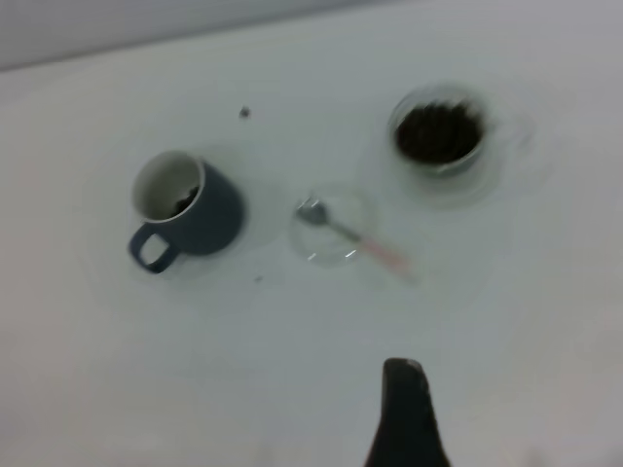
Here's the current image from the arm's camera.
measured depth of the spoon at <355, 239>: 566 millimeters
distance from camera to the spot at pixel <470, 84>: 596 millimeters
point-to-point distance the spot at pixel <585, 282>–the spoon at <355, 239>: 200 millimeters
the spot at pixel <523, 233> depth value: 521 millimeters
